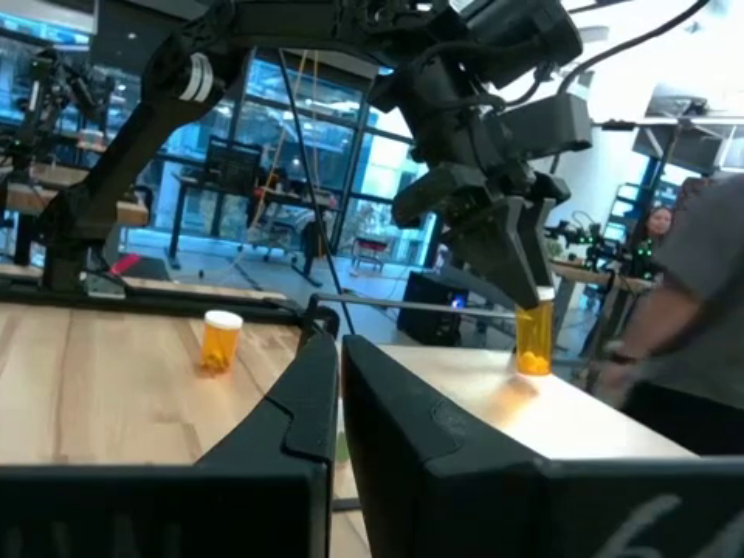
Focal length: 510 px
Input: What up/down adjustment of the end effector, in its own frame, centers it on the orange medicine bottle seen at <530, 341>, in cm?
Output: Down 10.9 centimetres
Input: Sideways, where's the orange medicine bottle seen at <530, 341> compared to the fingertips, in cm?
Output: Right 15.1 centimetres
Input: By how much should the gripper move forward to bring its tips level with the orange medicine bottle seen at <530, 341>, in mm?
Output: Around 221 millimetres
